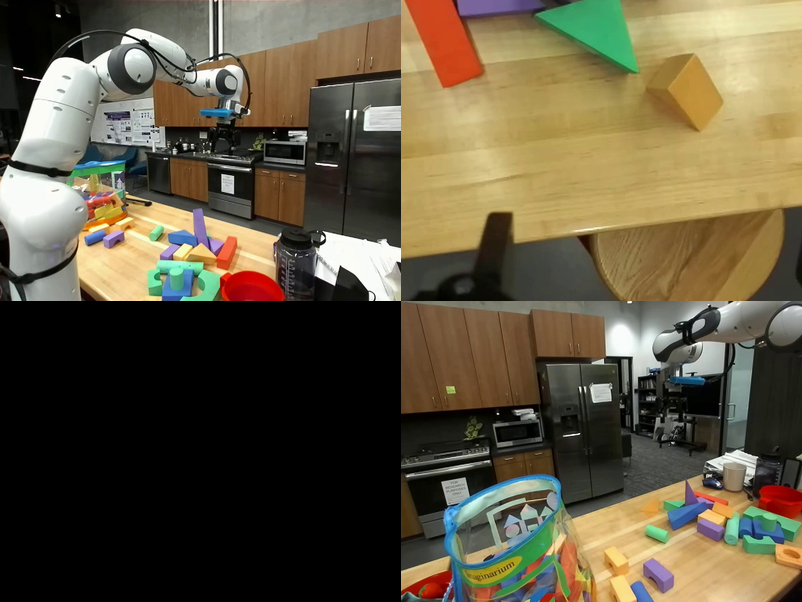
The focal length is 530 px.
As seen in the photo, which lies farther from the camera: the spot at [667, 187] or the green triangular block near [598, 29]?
the spot at [667, 187]
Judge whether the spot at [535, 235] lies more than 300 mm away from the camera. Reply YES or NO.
YES
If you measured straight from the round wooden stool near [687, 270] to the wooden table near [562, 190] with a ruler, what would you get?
450 mm
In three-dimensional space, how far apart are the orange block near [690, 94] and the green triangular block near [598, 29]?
99 mm
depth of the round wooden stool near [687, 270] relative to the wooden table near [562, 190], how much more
377 mm
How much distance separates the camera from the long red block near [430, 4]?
433 mm
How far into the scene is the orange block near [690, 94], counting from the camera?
470 mm
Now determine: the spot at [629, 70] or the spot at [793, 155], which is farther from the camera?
the spot at [793, 155]
